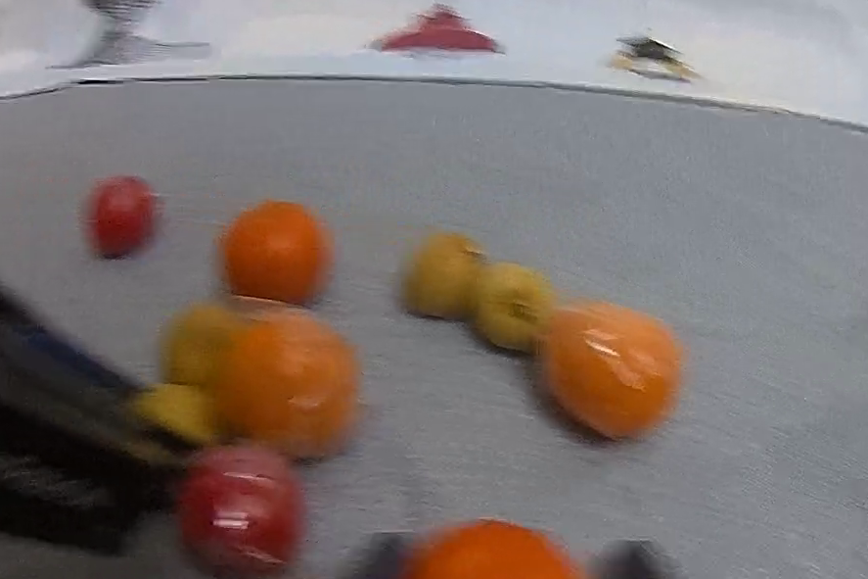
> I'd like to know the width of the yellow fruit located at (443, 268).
I'd say 0.9in.
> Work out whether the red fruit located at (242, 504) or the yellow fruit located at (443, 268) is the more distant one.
Probably the yellow fruit.
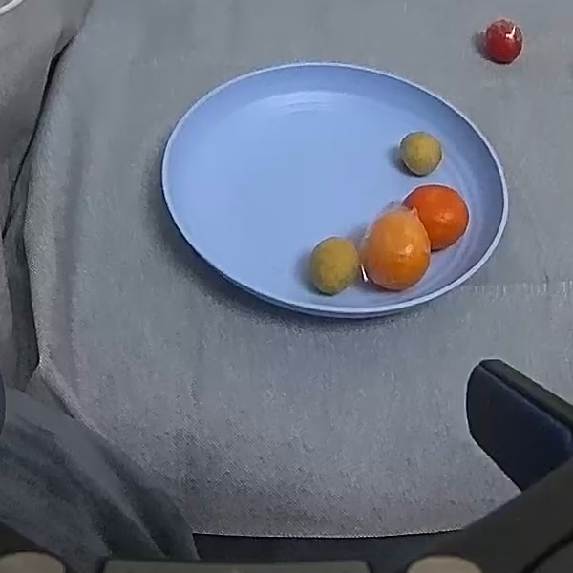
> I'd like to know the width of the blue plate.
I'd say 7.8in.
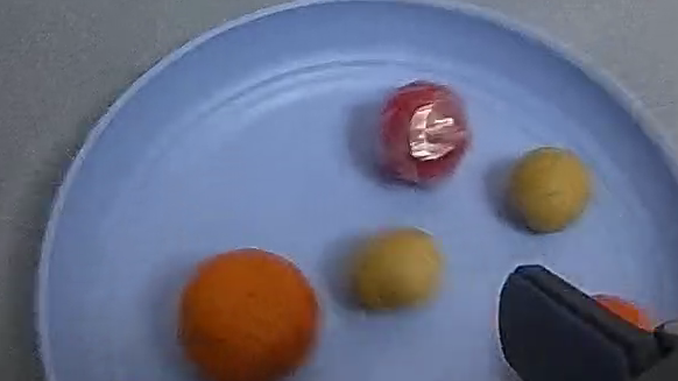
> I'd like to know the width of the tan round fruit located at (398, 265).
I'd say 1.0in.
